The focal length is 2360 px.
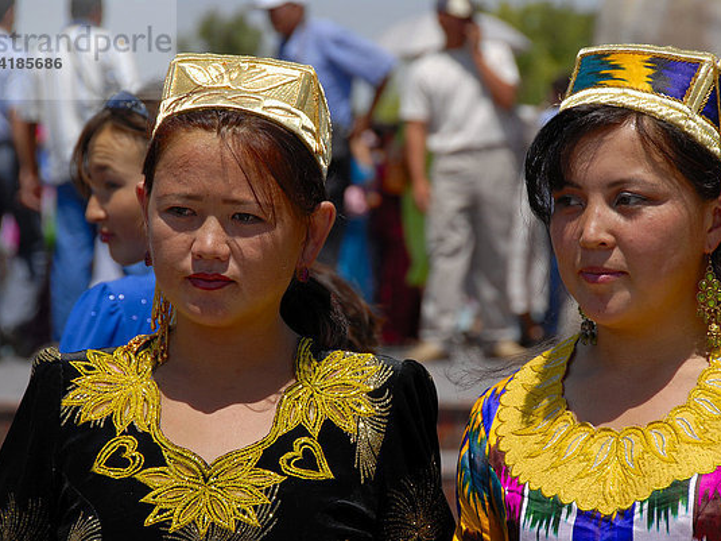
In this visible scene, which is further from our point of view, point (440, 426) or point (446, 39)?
point (446, 39)

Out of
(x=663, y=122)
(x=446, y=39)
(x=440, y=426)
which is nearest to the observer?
(x=663, y=122)

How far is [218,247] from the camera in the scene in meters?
4.69

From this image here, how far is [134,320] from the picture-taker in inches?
245

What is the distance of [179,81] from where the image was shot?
4.97 m

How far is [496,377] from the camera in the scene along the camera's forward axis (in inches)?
222

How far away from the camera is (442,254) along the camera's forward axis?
48.1ft

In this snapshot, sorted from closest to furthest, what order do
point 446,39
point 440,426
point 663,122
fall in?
point 663,122, point 440,426, point 446,39

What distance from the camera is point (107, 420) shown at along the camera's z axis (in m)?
4.81

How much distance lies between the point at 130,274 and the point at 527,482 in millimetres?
2530

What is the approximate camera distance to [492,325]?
48.7 feet

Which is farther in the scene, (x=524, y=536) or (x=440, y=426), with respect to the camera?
(x=440, y=426)

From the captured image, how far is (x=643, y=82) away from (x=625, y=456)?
0.74m

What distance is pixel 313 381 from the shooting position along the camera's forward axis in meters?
4.98

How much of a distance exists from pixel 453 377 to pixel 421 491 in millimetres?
869

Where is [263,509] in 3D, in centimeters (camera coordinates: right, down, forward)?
(-19, 46, 460)

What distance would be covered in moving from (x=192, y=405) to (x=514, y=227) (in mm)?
10846

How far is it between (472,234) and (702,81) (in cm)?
1027

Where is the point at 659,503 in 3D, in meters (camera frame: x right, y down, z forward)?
(0.55, 0.42, 4.30)

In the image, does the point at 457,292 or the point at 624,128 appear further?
the point at 457,292

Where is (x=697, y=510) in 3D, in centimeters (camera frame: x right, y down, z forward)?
(61, 43, 425)

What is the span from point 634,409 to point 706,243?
356 millimetres

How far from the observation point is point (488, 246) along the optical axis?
14.8 meters
